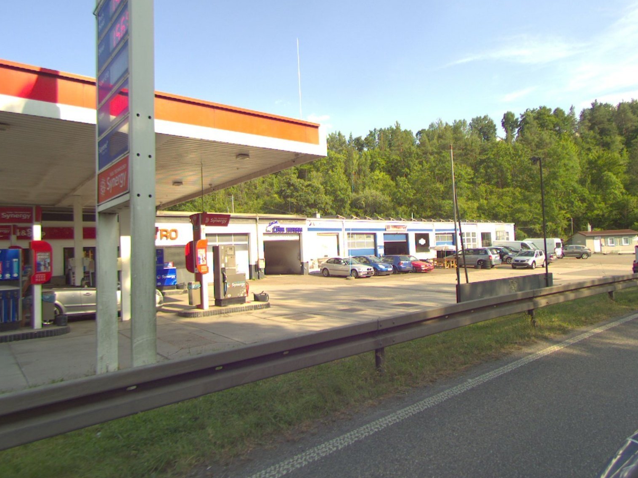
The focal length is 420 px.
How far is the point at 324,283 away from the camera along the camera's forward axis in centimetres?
2505

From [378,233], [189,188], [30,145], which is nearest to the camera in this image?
[30,145]

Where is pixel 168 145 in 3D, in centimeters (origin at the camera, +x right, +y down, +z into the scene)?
(-415, -248, 1137)

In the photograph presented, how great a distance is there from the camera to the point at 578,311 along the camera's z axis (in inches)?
337

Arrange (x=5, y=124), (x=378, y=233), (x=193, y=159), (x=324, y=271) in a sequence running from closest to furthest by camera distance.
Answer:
(x=5, y=124), (x=193, y=159), (x=324, y=271), (x=378, y=233)

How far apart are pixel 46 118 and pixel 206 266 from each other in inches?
241

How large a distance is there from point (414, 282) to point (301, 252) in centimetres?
993

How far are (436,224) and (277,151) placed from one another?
1302 inches

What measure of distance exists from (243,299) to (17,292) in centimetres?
828

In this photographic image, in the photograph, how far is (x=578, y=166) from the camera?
80278 millimetres

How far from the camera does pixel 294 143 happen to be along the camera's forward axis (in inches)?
478

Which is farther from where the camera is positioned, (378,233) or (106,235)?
(378,233)

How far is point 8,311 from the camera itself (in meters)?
10.1

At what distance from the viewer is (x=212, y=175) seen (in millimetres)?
16210

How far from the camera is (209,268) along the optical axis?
527 inches

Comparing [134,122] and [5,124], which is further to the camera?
[5,124]

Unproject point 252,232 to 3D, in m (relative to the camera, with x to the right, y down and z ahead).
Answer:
(-4.62, -0.45, 28.83)

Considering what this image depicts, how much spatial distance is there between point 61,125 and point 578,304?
12634 millimetres

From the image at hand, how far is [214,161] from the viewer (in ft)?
44.9

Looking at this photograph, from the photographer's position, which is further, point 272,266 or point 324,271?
point 272,266

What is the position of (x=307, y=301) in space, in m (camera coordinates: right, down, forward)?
(-0.44, 2.32, 16.07)

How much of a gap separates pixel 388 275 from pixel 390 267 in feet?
3.39

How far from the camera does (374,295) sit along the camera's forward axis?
18039 millimetres
